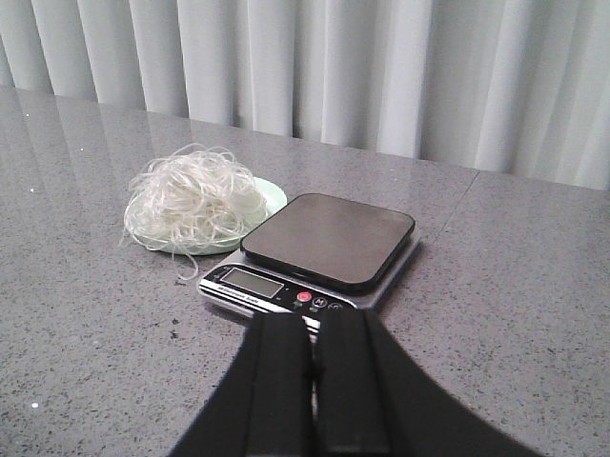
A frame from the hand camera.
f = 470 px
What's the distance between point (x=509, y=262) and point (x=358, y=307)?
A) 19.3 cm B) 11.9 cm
A
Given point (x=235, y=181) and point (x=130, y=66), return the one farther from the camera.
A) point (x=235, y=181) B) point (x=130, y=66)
B
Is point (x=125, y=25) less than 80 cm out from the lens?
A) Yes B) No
B
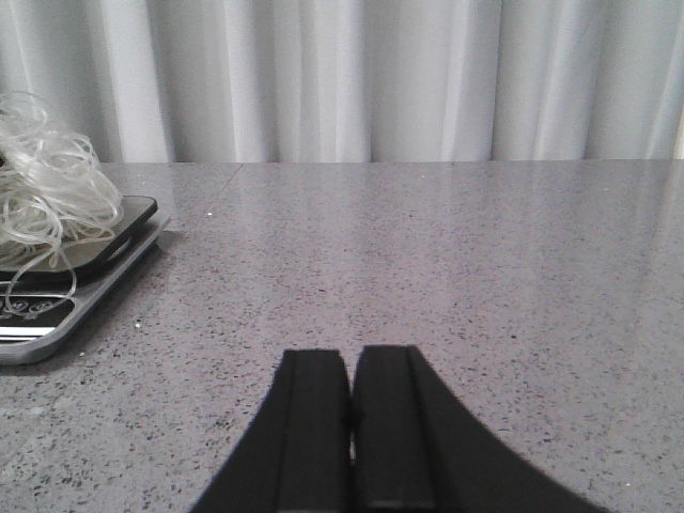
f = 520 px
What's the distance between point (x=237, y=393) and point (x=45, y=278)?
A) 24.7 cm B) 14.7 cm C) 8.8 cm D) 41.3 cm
B
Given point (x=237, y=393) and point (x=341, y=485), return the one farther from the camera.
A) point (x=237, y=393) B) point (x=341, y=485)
A
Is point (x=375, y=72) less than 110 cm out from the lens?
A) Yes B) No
A
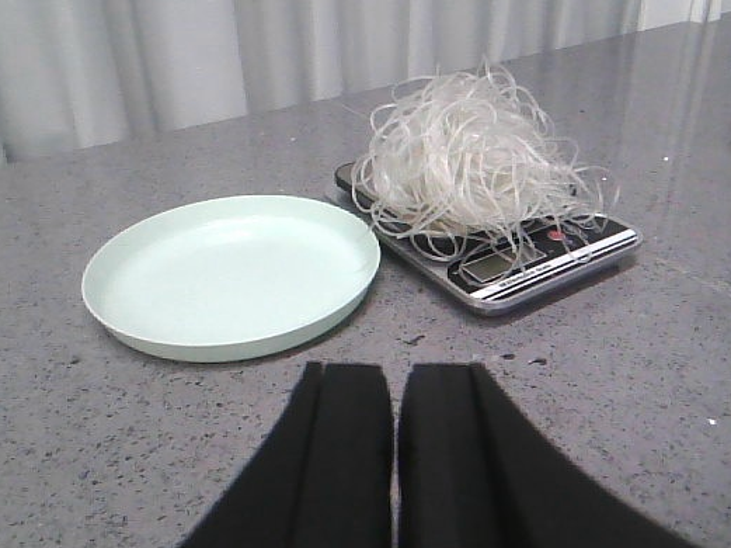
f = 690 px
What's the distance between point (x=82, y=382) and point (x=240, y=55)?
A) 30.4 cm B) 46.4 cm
B
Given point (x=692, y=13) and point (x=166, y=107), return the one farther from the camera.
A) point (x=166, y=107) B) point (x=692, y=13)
B
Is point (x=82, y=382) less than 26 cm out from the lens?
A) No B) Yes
A
